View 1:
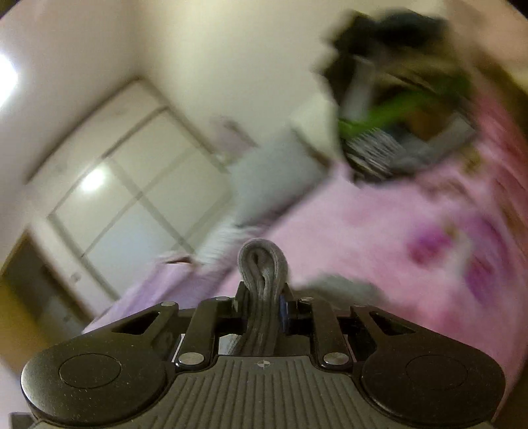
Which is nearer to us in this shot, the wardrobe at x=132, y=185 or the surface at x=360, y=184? The surface at x=360, y=184
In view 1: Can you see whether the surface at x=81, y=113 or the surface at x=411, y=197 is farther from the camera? The surface at x=81, y=113
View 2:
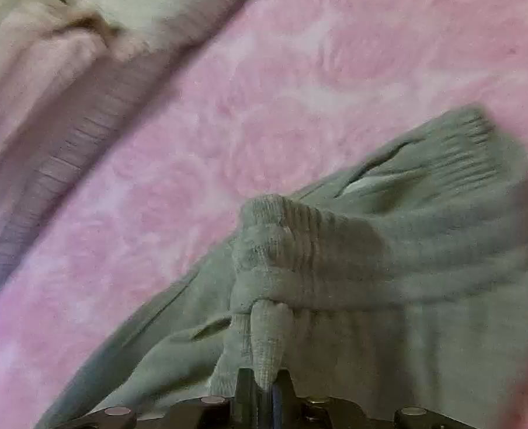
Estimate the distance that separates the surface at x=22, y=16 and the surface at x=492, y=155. 67 centimetres
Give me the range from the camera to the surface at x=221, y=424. 9 centimetres
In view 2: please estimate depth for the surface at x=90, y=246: 54 centimetres
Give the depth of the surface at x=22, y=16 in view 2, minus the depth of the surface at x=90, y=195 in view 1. -144 centimetres
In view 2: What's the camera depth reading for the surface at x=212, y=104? 54 centimetres
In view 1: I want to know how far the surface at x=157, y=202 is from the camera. 220 centimetres
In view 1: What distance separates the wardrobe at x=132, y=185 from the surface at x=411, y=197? 243 centimetres
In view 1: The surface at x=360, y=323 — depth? 7 centimetres
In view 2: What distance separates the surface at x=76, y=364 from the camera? 44 centimetres
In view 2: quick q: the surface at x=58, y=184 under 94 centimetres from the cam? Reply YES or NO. YES
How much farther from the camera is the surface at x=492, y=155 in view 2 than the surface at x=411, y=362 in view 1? 19 centimetres
